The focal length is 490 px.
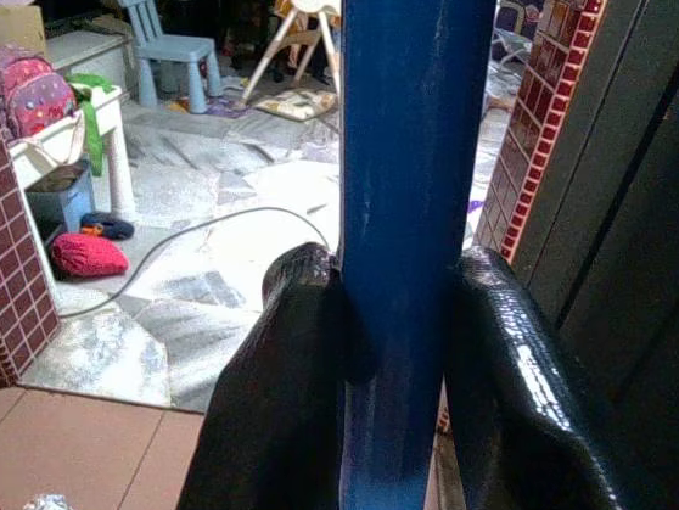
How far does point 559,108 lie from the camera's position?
2.116ft

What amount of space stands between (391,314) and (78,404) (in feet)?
3.710

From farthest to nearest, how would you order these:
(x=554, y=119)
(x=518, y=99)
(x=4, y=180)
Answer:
(x=4, y=180), (x=518, y=99), (x=554, y=119)

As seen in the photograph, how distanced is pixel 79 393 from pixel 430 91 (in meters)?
1.166

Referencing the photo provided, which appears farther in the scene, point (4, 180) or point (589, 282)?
point (4, 180)

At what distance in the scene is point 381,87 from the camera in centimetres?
6.7

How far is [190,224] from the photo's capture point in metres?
1.585

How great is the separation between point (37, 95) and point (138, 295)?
1.694ft

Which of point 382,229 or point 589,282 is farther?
point 589,282

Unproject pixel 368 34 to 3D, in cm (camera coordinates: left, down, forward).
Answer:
(-0.4, -2.9, 6.5)

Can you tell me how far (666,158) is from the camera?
0.620 m

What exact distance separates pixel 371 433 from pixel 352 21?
71 mm

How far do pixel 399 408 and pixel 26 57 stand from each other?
4.279 ft

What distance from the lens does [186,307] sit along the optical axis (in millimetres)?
1282

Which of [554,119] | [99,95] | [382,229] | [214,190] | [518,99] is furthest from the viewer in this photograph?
[214,190]

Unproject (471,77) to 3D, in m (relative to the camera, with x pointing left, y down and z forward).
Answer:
(-0.018, -0.025, 0.067)

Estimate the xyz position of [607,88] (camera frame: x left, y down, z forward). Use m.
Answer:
(-0.343, -0.213, 0.613)

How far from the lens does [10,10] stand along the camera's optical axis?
46.66 inches

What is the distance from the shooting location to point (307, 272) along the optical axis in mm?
83

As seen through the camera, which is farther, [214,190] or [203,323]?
[214,190]

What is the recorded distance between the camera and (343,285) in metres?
0.081

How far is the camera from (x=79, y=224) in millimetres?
1456

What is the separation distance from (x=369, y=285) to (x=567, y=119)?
669 mm
